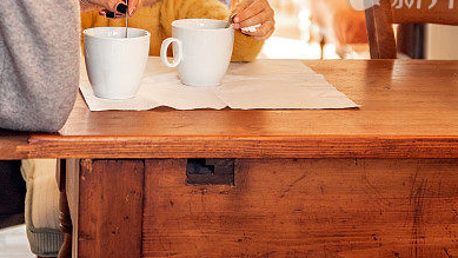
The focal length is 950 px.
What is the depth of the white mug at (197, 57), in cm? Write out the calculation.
Endpoints: (160, 52), (232, 52)
Actual span ~ 10.1 cm
Span in pixels = 232 - 160 = 72 px
Distance from the camera = focal length * actual span / span in pixels = 950 * 10.1 / 72 = 133.3 cm
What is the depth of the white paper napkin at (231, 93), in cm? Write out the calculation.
Endpoints: (79, 90), (336, 88)
Actual span ~ 35.9 cm
Span in pixels = sqrt((336 - 79)**2 + (90 - 88)**2) = 257 px
Distance from the camera = focal length * actual span / span in pixels = 950 * 35.9 / 257 = 132.7 cm
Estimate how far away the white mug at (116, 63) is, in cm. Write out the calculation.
Endpoints: (116, 26), (116, 100)
Actual span ~ 9.6 cm
Span in pixels = 100 - 26 = 74 px
Distance from the camera = focal length * actual span / span in pixels = 950 * 9.6 / 74 = 123.2 cm
